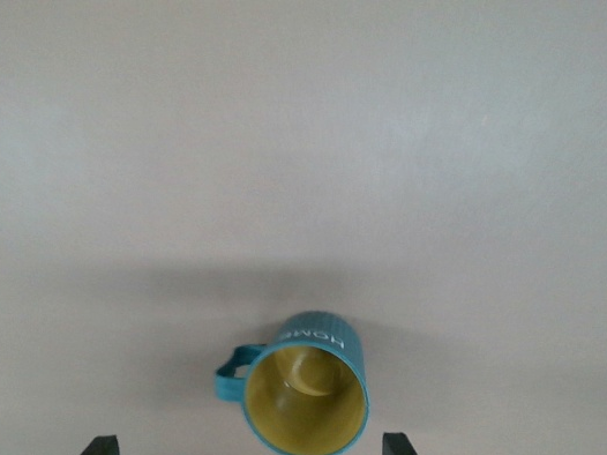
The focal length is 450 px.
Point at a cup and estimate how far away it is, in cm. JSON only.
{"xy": [302, 392], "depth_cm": 36.7}
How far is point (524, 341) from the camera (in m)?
0.347
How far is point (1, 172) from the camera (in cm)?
38.9
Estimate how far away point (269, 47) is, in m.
0.337
